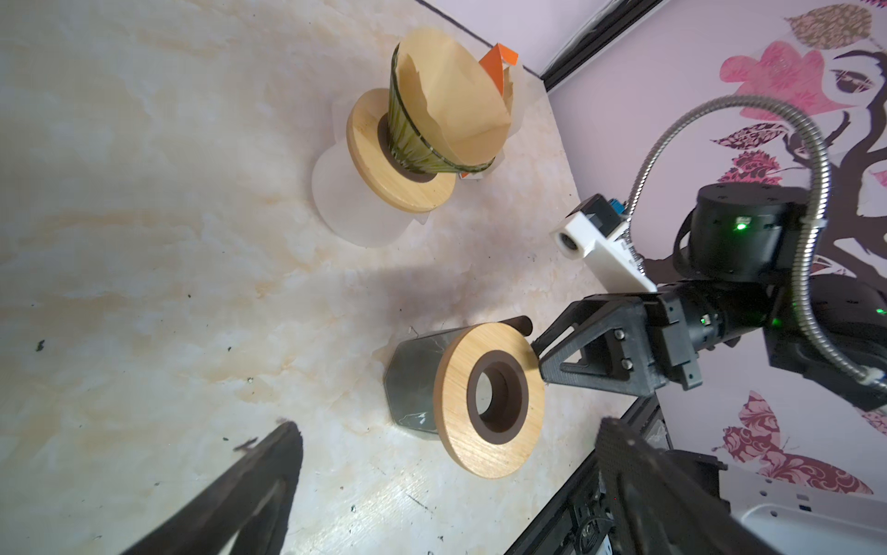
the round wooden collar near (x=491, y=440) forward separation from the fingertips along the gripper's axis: 8.1 centimetres
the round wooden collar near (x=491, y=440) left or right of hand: Right
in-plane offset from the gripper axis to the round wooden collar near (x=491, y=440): 3.2 centimetres to the right; 11.3 centimetres down
